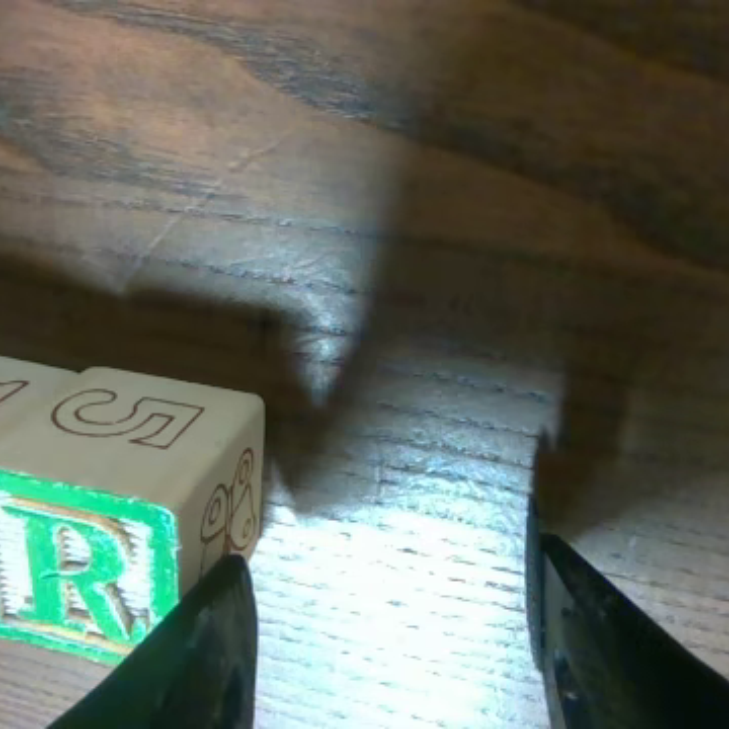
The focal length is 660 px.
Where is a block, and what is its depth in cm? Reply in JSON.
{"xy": [108, 497], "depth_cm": 7.6}
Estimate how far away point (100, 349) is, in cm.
10.4
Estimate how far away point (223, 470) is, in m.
0.09
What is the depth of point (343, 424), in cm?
10.0
